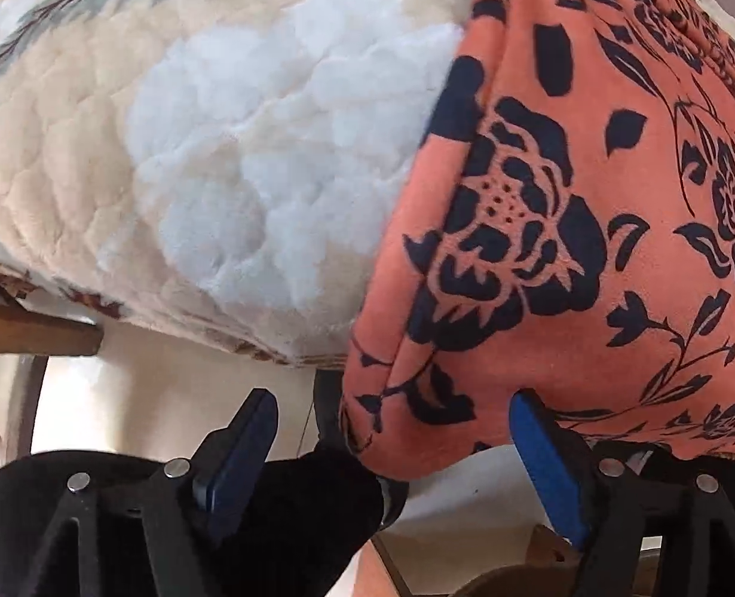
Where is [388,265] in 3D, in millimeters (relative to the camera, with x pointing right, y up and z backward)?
(5, 8, -90)

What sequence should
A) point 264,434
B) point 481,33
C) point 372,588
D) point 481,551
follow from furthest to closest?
point 481,551 → point 372,588 → point 264,434 → point 481,33

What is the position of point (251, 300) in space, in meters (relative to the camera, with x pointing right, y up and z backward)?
(-0.033, -0.001, -0.099)

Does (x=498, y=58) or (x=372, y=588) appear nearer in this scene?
(x=498, y=58)

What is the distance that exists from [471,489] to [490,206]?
527 mm

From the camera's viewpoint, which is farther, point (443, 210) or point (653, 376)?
point (653, 376)

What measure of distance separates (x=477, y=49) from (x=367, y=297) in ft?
0.239

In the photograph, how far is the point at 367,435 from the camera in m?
0.114

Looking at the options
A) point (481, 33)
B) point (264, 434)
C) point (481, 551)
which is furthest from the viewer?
point (481, 551)

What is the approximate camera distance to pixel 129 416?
461 mm

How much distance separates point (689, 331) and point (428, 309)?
0.109 metres

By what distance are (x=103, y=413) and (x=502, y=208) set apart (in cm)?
62.4

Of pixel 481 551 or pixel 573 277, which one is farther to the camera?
pixel 481 551

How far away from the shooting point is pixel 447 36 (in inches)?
3.29

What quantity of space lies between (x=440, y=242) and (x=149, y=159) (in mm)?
79

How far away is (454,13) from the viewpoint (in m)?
0.085

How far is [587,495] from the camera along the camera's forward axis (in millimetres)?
60

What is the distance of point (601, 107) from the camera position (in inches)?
3.26

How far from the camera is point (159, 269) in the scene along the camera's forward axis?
9.3cm

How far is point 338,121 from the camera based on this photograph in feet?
0.273

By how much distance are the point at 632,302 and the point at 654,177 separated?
43mm

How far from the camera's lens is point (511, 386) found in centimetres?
10.7

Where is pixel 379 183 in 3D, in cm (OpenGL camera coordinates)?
(0.3, 2.8, -8.7)
